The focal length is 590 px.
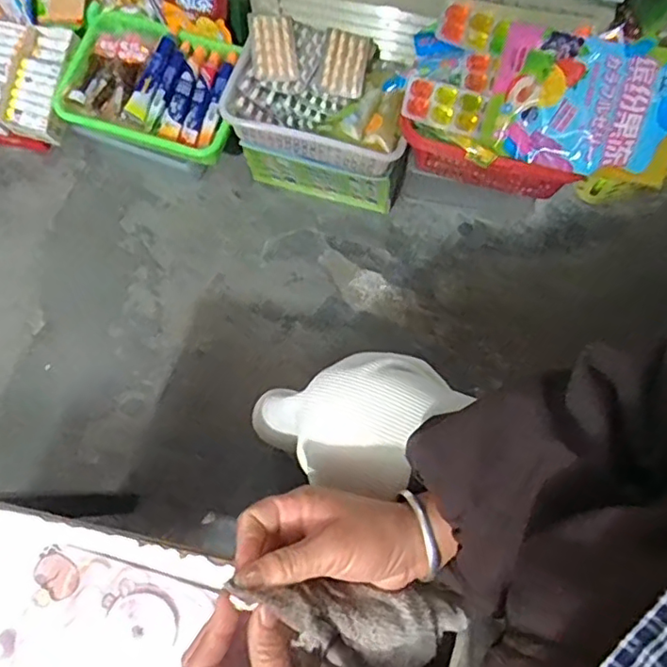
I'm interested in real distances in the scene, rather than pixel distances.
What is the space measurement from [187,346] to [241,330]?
3.54 inches

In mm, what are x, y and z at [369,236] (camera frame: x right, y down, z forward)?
(61, -159, 990)

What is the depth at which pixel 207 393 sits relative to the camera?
944 millimetres

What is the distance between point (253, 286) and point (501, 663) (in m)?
0.785

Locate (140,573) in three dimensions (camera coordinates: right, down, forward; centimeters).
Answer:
(-14.8, 18.5, 45.5)

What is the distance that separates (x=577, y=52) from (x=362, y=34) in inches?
12.29

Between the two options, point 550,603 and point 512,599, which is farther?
point 512,599

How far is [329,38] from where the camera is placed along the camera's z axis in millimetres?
901

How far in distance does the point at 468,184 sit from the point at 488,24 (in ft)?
0.691

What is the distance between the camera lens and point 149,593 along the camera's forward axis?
45.0cm

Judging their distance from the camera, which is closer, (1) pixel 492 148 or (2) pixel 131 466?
(1) pixel 492 148

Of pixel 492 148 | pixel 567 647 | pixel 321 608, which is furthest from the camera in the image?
pixel 492 148

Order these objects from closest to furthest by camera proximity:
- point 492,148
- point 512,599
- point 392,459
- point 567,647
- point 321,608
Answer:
point 567,647 < point 512,599 < point 321,608 < point 392,459 < point 492,148

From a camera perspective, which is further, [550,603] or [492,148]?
[492,148]

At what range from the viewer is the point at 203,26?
923mm

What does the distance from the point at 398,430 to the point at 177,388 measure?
594 millimetres

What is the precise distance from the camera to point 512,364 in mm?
946

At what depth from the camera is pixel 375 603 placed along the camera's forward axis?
0.361 m

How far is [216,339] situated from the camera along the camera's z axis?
37.38 inches

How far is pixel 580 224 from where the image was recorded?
0.971 metres

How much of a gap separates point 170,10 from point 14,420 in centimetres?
67.3

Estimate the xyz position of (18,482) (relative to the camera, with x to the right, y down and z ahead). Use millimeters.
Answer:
(-477, 227, 909)

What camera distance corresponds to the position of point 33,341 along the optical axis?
0.966 metres
